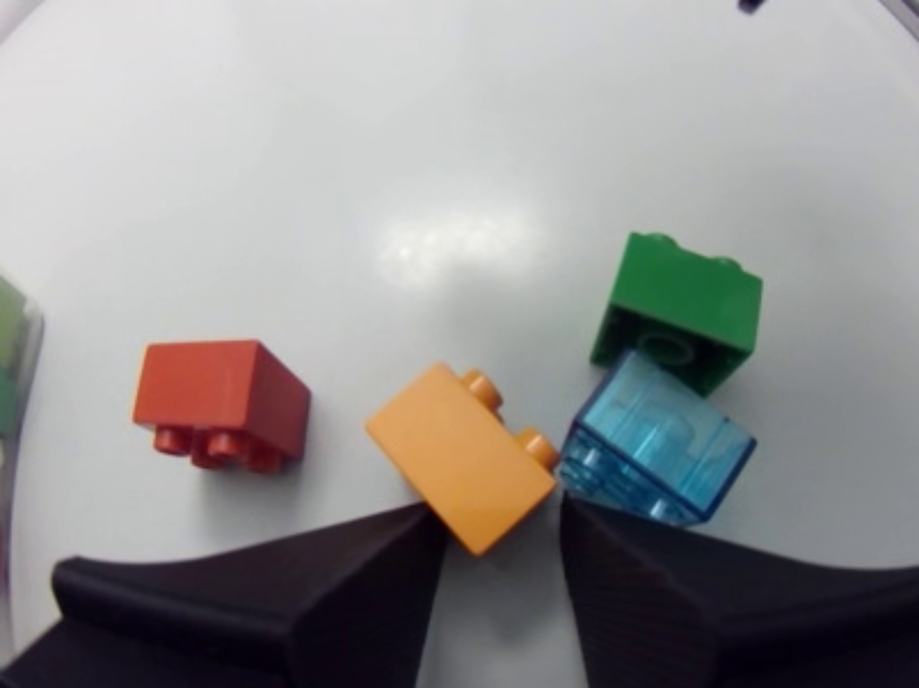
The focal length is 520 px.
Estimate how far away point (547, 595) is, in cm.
10.9
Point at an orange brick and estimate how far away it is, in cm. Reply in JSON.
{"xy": [462, 458], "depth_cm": 9.2}
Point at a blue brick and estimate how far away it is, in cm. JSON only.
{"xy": [657, 446], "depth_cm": 9.1}
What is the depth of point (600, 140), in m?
0.16
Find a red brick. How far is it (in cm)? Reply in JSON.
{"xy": [222, 401], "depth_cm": 9.3}
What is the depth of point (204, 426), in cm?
9.2
